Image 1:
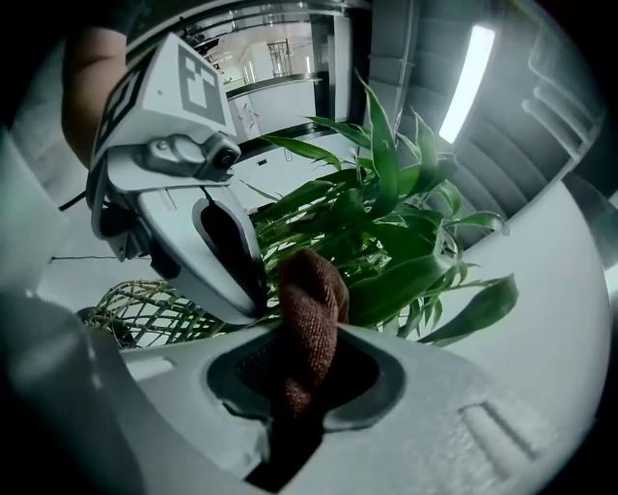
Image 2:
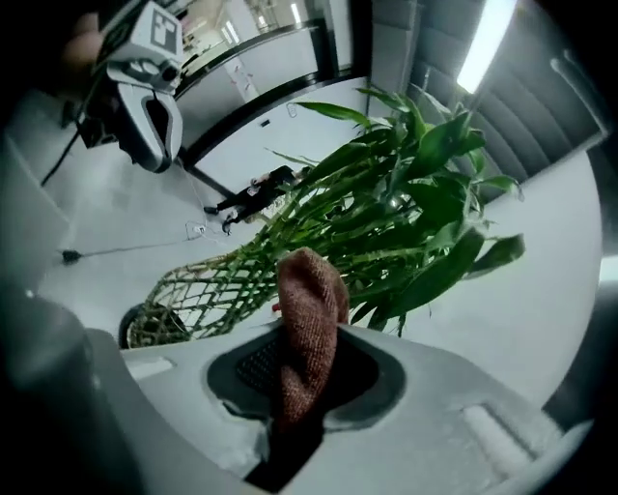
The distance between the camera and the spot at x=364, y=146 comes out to 0.26 m.
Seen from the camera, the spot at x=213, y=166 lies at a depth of 2.01 m.
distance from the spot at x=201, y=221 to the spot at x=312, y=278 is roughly 2.37 m
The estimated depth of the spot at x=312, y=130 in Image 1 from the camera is 2.08 m.
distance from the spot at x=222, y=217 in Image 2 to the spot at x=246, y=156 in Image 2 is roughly 1.14 m
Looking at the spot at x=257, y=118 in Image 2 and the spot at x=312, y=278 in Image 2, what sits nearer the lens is the spot at x=312, y=278 in Image 2.
